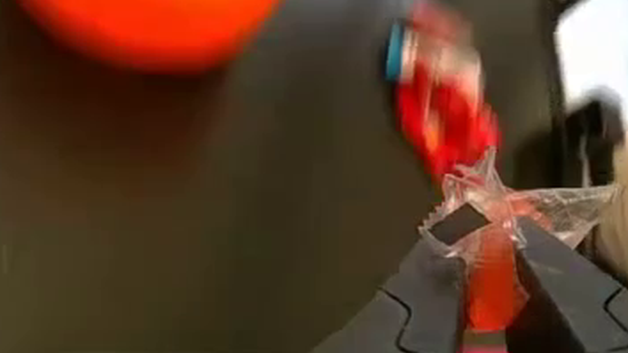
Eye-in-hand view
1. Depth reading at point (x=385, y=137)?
Point (x=385, y=137) has a depth from the camera of 408 mm.
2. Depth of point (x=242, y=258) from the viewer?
The estimated depth of point (x=242, y=258) from the camera is 327 mm.
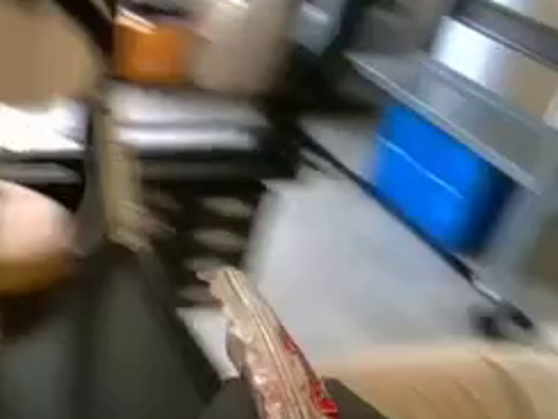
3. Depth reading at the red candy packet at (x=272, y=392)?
The red candy packet at (x=272, y=392) has a depth from the camera of 98 mm.
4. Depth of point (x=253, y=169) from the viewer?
The estimated depth of point (x=253, y=169) from the camera is 879 mm.
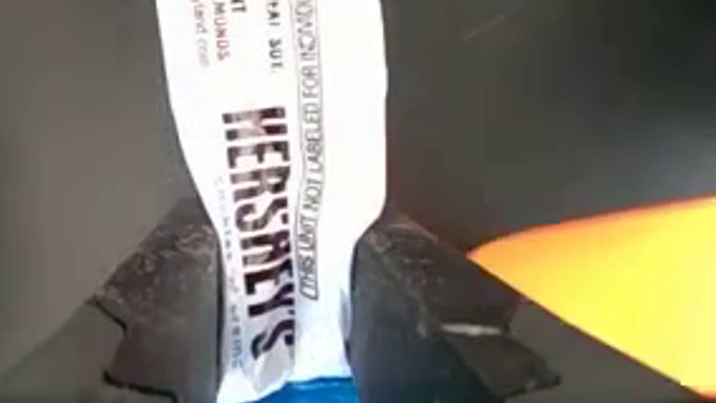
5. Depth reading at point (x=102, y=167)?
Point (x=102, y=167) has a depth from the camera of 225 mm.
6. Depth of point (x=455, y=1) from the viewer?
The estimated depth of point (x=455, y=1) from the camera is 296 mm.
